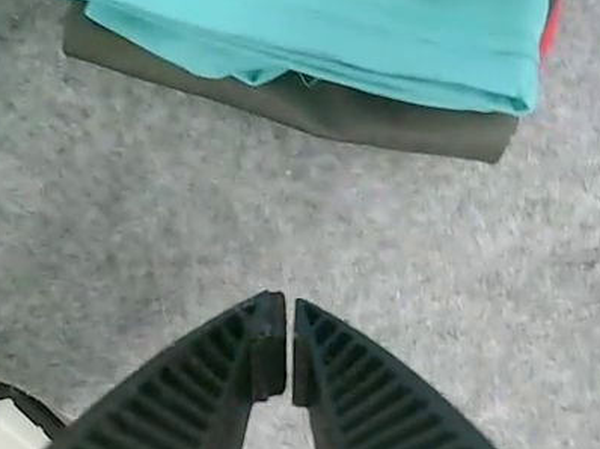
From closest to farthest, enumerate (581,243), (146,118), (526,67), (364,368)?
(364,368)
(526,67)
(146,118)
(581,243)

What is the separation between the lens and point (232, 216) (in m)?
0.260

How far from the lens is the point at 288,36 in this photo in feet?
0.640

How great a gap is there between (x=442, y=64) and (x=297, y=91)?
51 millimetres

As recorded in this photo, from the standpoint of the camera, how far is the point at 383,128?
0.749ft

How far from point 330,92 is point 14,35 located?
10.8 centimetres

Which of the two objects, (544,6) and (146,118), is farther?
(146,118)

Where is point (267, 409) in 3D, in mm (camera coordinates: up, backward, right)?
(-76, -283, -13)

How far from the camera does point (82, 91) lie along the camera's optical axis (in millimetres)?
240

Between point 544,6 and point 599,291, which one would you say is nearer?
point 544,6

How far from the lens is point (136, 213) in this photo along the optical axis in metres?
0.254

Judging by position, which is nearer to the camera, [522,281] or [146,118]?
[146,118]

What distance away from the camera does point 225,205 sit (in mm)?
259

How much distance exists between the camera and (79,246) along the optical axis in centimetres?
25.4

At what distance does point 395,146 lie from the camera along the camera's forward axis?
235mm

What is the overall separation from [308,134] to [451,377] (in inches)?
4.90

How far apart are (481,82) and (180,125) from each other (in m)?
0.110

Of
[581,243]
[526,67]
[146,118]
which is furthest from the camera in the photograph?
[581,243]

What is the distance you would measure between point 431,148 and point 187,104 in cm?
8.9

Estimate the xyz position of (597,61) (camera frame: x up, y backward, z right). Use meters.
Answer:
(0.066, -0.267, 0.120)

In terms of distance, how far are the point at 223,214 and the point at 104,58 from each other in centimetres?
7.2

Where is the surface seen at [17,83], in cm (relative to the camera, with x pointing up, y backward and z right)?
(4.8, -23.6, -9.6)

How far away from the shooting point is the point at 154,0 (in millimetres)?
190
